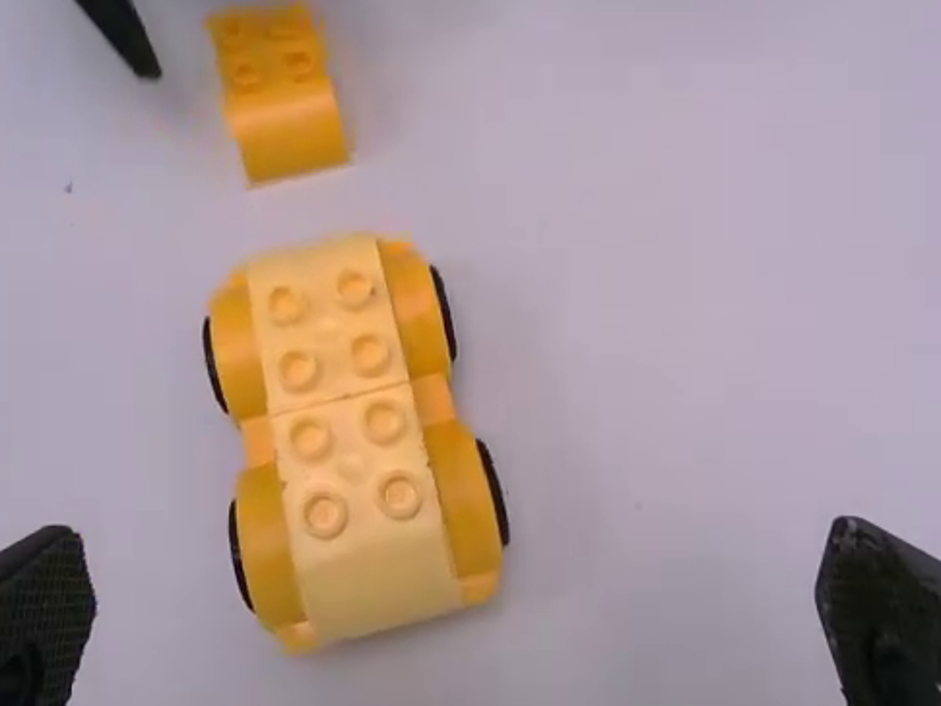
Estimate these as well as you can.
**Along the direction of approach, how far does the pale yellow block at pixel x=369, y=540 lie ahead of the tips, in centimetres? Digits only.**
4.7

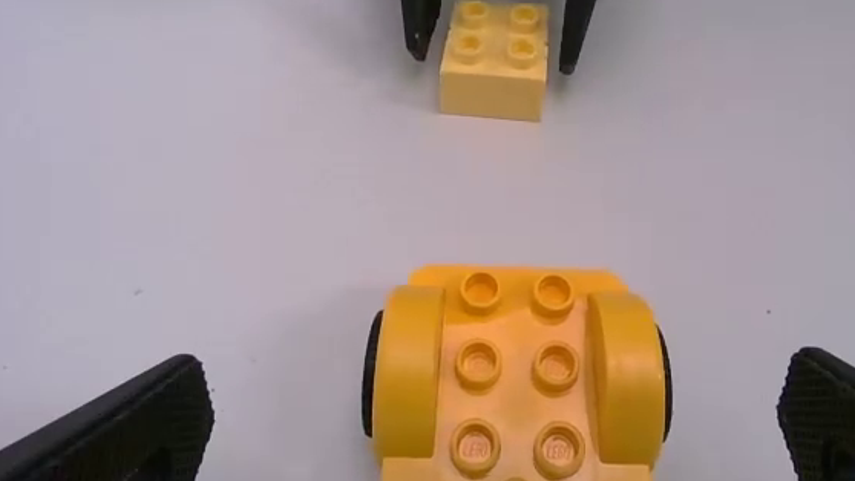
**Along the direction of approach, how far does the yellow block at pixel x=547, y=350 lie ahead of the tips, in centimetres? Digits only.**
2.5

